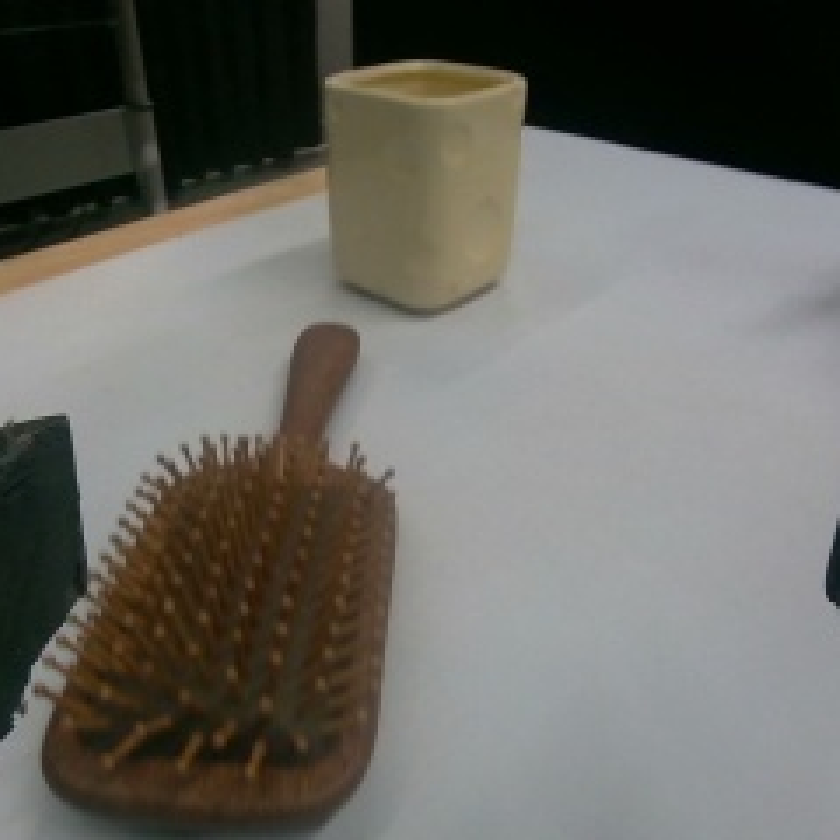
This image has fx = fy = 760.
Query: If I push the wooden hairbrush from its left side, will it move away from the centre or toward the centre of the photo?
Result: toward the centre
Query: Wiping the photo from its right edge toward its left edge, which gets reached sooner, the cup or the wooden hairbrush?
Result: the cup
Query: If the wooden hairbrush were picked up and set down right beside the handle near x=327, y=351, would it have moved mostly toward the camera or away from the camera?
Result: away from the camera
